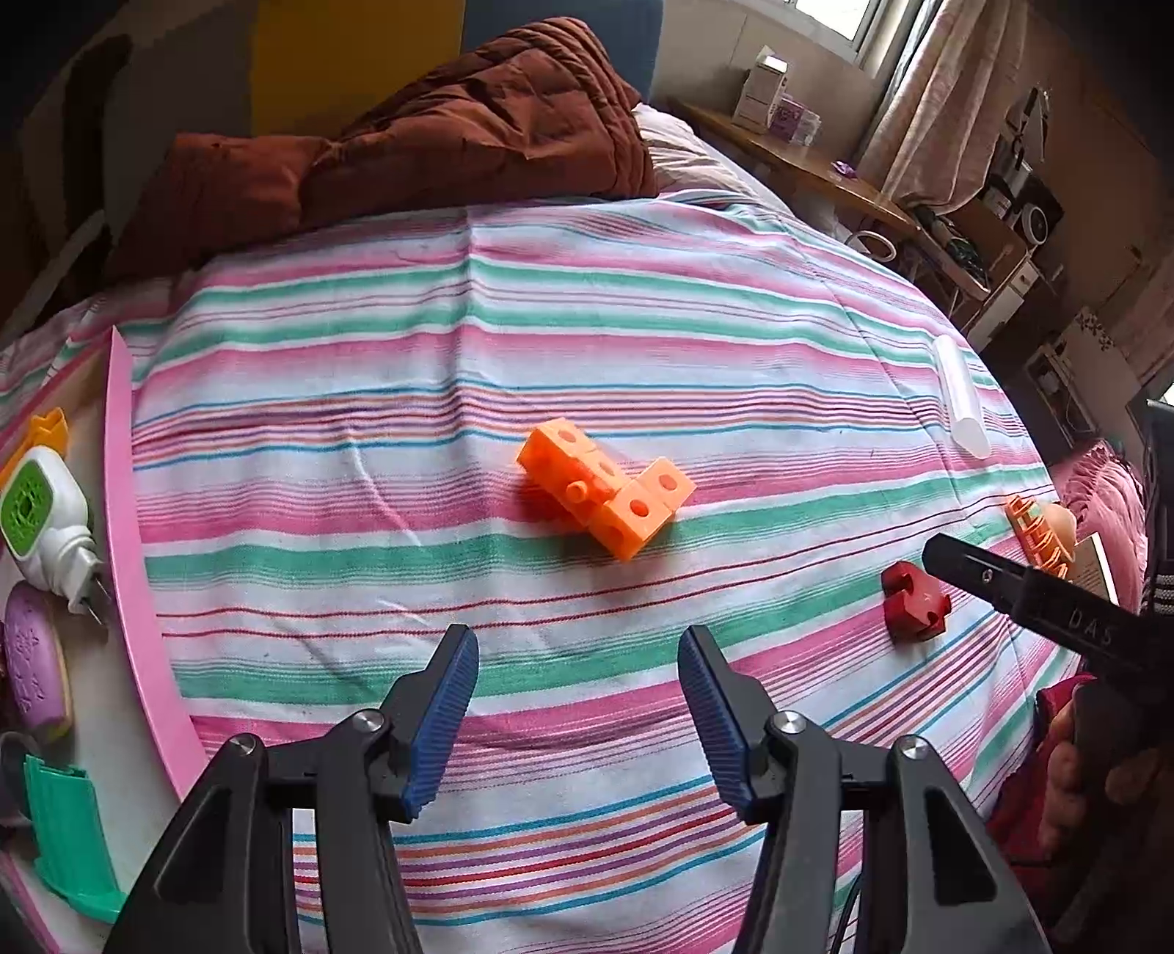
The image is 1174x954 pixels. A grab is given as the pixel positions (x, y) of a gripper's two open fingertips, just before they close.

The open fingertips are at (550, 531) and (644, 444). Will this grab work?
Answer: Yes

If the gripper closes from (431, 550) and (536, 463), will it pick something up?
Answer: No

